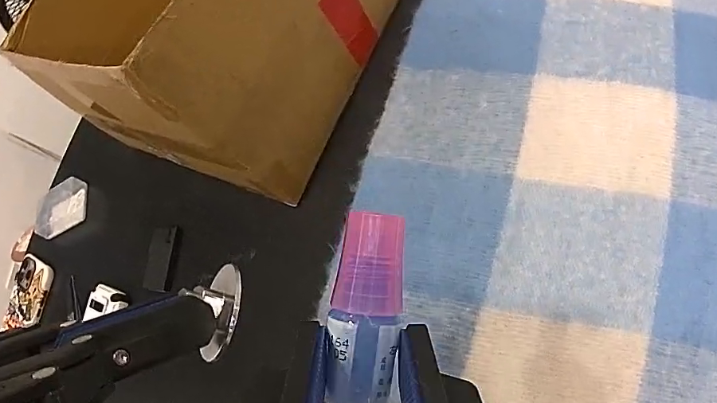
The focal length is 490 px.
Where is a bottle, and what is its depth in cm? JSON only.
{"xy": [365, 314], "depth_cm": 11.2}
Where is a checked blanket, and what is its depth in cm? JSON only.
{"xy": [586, 155], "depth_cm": 35.3}
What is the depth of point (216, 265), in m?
0.444
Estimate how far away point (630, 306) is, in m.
0.305
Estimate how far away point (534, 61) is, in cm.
39.6
